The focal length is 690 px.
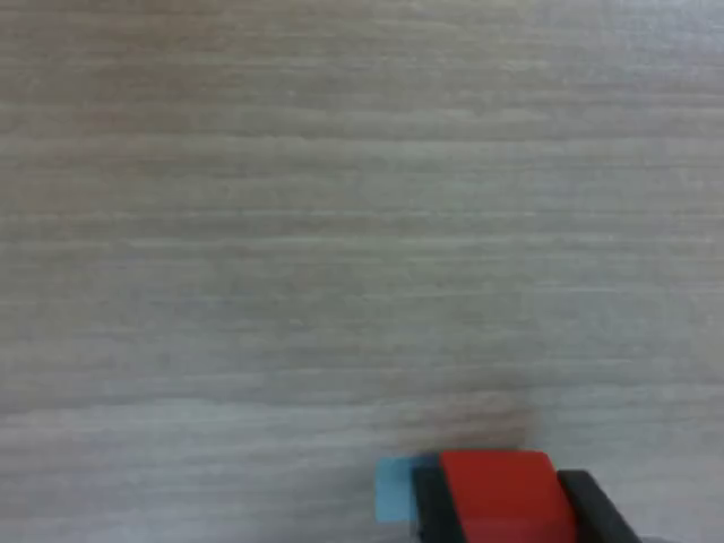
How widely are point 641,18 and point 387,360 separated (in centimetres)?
9.0

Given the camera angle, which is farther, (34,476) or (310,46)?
(34,476)

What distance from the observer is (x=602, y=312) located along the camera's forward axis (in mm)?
163

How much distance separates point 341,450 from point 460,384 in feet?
0.108

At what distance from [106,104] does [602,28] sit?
0.329 ft

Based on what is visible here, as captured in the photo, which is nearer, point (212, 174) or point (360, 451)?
point (212, 174)

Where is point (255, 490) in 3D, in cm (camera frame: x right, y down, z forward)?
(-2.6, 5.2, 16.8)

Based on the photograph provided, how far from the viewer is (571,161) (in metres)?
0.150

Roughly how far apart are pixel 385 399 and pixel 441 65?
0.251 feet

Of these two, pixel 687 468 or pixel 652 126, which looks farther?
pixel 687 468

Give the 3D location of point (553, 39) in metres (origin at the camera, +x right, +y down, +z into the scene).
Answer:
(0.039, -0.048, 0.142)

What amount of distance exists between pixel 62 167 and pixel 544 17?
101 millimetres

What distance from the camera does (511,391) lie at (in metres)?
0.167

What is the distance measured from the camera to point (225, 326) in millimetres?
153

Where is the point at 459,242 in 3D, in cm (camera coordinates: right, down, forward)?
(2.2, -0.7, 15.3)

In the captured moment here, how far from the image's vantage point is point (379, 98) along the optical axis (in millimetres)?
141

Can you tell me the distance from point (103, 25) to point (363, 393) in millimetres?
95

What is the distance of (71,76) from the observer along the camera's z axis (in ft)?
0.439

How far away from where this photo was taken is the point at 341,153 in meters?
0.144

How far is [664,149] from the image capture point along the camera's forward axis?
0.498 feet

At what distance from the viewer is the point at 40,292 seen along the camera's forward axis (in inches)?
5.77
